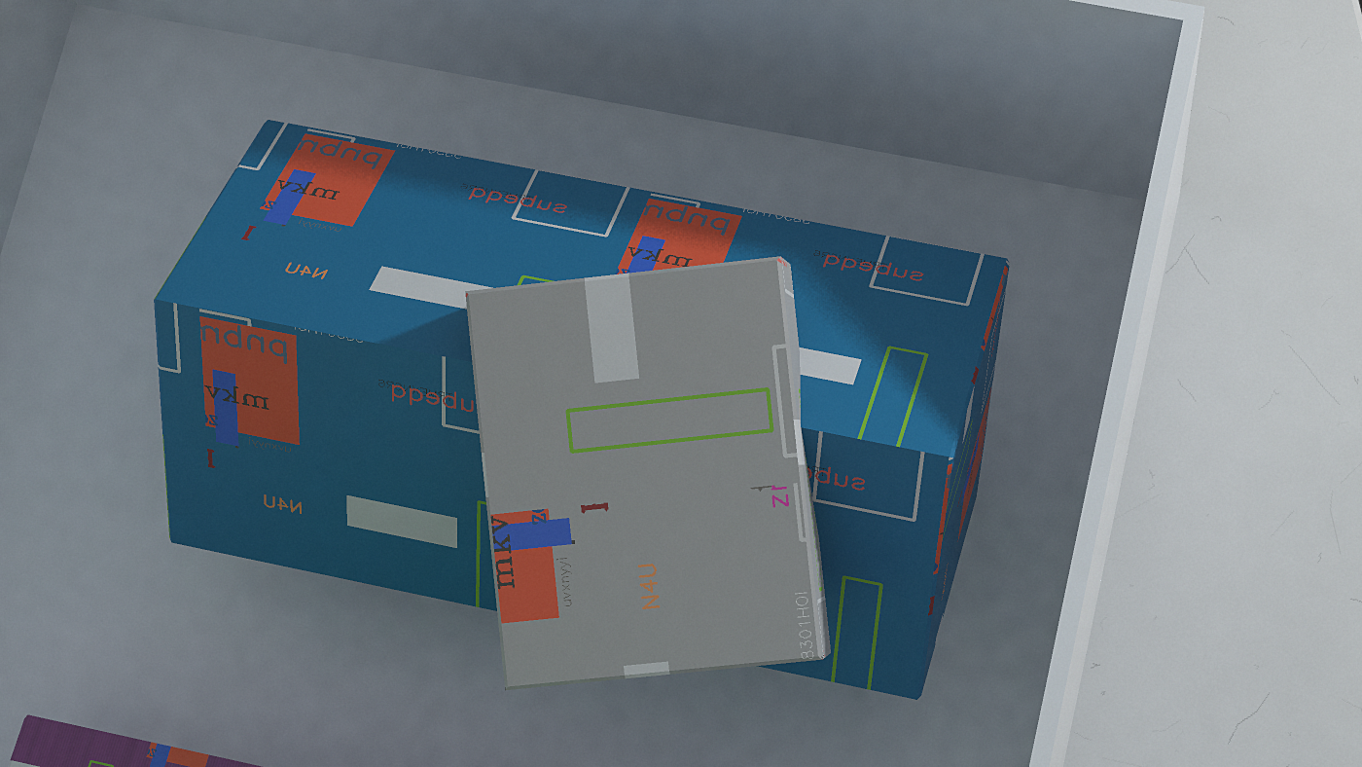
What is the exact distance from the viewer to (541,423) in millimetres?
710

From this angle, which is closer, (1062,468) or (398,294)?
(398,294)

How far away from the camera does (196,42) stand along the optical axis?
86.7 cm

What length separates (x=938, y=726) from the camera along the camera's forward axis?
0.794m

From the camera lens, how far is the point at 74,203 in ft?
2.811

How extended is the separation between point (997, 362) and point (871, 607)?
104 mm

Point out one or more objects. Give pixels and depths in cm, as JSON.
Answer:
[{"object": "box", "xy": [647, 474], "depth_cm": 70.7}]

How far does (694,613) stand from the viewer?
27.77 inches

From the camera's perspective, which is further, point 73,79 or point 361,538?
point 73,79

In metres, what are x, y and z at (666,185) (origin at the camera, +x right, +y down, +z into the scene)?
(-0.004, -0.051, 0.842)

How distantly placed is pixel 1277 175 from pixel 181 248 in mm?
283

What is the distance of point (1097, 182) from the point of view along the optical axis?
824mm

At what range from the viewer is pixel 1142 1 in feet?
2.356

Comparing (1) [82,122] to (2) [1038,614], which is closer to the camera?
(2) [1038,614]

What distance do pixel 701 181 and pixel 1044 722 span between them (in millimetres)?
218

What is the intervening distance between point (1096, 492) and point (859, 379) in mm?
66

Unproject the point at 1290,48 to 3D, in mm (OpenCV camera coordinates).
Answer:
(156, -86, 839)

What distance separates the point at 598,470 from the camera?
0.709 m
